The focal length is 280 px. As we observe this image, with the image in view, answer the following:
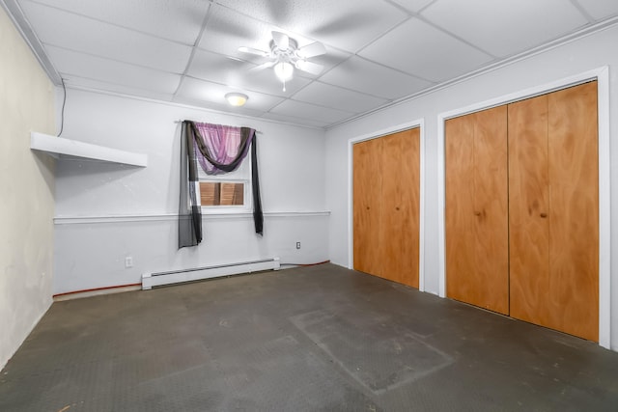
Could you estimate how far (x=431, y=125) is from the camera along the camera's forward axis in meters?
3.47

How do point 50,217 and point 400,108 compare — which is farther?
point 400,108

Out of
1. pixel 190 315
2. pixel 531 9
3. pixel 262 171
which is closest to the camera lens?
pixel 531 9

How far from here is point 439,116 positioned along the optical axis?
3344mm

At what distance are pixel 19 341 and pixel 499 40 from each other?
15.0 feet

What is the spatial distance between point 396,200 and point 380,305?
1507 mm

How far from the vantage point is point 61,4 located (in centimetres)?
193

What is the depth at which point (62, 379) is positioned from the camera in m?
1.84

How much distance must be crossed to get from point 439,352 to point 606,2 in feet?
8.91

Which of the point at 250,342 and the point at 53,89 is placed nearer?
the point at 250,342

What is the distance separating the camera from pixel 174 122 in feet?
12.9

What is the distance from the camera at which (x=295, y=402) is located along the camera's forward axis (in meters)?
1.65

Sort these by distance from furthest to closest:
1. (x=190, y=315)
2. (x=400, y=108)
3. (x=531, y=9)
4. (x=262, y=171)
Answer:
(x=262, y=171) → (x=400, y=108) → (x=190, y=315) → (x=531, y=9)

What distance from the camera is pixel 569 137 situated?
2406mm

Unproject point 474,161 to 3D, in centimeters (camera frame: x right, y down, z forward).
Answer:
(182, -49, 309)

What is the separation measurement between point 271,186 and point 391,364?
3.32m

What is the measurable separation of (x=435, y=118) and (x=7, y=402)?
432cm

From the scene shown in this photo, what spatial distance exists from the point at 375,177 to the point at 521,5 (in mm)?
2575

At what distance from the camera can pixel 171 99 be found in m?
3.76

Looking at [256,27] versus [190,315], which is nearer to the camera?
[256,27]

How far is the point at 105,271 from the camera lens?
11.5 ft

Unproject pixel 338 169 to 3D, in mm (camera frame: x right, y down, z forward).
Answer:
(523, -652, 5004)

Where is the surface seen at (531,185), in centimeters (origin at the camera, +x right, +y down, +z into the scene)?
(210, -19, 266)
